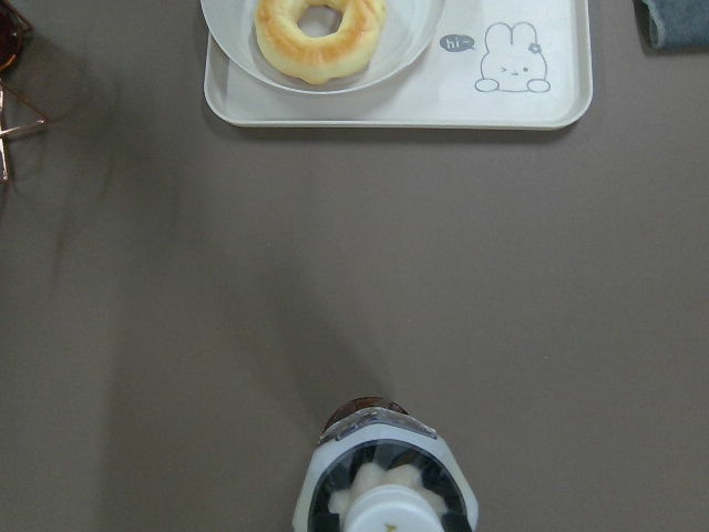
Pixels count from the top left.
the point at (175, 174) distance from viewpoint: 40.7 cm
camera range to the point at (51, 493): 36.9 cm
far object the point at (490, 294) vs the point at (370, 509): The point at (490, 294)
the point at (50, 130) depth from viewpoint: 41.6 cm
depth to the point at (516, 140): 40.4 cm
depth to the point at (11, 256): 39.9 cm
